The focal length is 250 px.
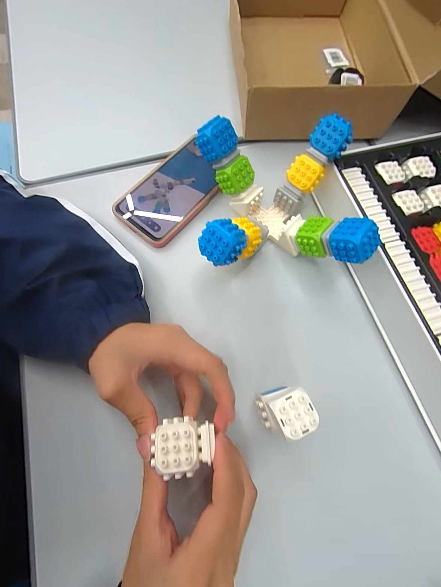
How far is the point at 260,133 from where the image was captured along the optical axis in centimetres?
35.0

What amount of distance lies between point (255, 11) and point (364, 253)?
0.53m

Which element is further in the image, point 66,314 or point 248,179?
point 248,179

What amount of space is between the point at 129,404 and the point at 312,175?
0.927 feet

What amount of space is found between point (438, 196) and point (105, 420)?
17.02 inches

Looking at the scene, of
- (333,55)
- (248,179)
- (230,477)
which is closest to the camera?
(230,477)

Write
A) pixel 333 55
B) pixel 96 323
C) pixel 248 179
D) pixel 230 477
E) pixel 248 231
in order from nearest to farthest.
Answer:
1. pixel 230 477
2. pixel 96 323
3. pixel 248 231
4. pixel 248 179
5. pixel 333 55

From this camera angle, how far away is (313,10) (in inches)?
18.01

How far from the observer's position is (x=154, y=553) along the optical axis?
0.16m

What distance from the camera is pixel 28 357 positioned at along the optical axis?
0.772 feet

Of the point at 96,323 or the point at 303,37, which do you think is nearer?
the point at 96,323

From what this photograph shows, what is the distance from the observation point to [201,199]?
1.028ft

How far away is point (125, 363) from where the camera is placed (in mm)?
190

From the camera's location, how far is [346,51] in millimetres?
423

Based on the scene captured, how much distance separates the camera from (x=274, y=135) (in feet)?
1.16

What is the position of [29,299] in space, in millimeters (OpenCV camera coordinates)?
(-168, 5, 220)

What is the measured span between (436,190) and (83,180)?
43.2cm

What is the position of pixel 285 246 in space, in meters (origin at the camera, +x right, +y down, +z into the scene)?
(0.076, -0.055, 0.294)

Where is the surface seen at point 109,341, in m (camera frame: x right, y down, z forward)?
(-0.091, 0.039, 0.204)

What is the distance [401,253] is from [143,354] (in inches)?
10.51

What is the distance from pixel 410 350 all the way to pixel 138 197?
356 millimetres

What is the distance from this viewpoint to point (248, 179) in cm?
27.8
